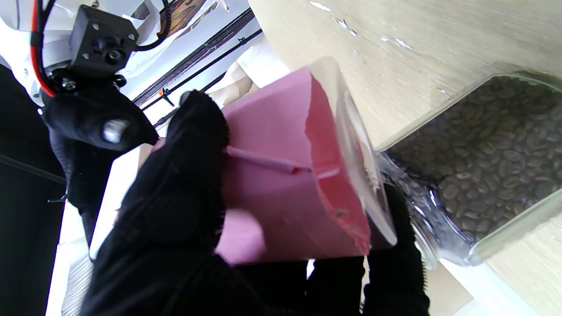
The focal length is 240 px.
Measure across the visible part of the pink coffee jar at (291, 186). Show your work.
True size ≈ 7.1 cm
Edge pixels: (266, 85), (310, 258)
Size in the image = √((310 − 266)² + (258 − 85)²) = 179 px
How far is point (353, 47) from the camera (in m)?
0.386
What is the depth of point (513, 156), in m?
0.152
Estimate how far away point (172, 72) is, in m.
2.684
